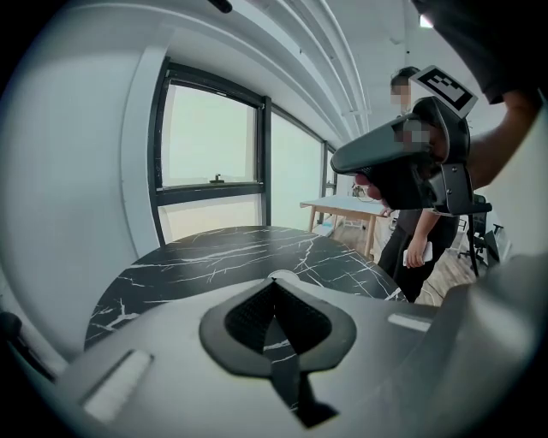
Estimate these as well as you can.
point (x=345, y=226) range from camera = 2703 mm
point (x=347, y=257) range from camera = 378 mm
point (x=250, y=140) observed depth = 1070 mm
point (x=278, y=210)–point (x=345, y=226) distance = 2007 mm
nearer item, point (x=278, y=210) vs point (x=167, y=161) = point (x=167, y=161)
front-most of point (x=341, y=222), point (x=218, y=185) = point (x=218, y=185)
